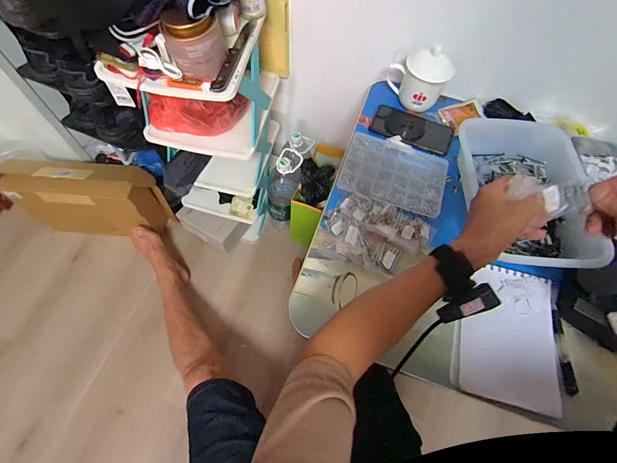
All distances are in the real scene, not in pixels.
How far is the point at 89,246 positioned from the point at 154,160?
0.38m

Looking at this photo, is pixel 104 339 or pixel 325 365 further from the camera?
pixel 104 339

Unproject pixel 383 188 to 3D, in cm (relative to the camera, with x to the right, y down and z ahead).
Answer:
(13.9, -8.1, 59.3)

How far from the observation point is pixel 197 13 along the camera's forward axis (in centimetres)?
54.5

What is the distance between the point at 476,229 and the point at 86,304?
43.04 inches

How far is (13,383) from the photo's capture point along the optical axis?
34.20 inches

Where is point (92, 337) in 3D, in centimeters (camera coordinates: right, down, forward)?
(-63.8, 31.3, 93.9)

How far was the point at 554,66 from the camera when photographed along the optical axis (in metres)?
0.56

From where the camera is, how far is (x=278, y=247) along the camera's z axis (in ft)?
3.64

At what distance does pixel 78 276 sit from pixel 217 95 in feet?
2.72

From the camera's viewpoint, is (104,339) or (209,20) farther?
(104,339)

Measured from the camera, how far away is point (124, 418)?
0.83 metres

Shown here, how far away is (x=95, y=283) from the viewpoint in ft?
3.28

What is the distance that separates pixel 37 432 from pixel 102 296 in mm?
363

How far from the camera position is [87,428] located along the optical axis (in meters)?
0.82

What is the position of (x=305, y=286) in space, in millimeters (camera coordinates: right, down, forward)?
(-5, 88, 507)

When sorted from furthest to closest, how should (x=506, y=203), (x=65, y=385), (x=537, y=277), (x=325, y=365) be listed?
(x=65, y=385)
(x=537, y=277)
(x=506, y=203)
(x=325, y=365)

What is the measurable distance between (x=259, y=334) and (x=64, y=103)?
32.01 inches

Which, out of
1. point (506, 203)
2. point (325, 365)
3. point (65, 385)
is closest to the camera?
point (325, 365)

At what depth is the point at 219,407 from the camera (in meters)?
0.64

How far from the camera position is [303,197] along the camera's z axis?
0.91 metres

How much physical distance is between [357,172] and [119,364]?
851 millimetres

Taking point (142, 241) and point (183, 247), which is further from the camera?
point (183, 247)
